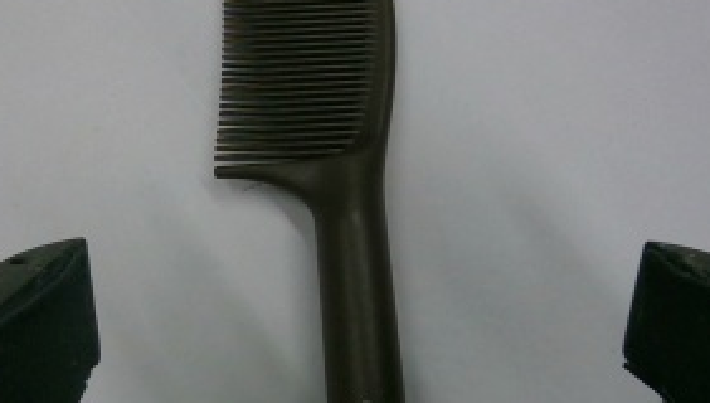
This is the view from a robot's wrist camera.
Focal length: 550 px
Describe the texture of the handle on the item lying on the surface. The handle looks smooth and plain, with a slight sheen.
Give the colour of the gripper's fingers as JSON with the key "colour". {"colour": "black"}
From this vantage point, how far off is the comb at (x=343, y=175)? Close to 14.4 centimetres.
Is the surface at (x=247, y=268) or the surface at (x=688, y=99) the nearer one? The surface at (x=247, y=268), I think.
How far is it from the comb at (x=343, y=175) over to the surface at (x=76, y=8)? It comes to 9.7 centimetres.
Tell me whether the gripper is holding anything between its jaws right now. No, it isn't gripping anything.
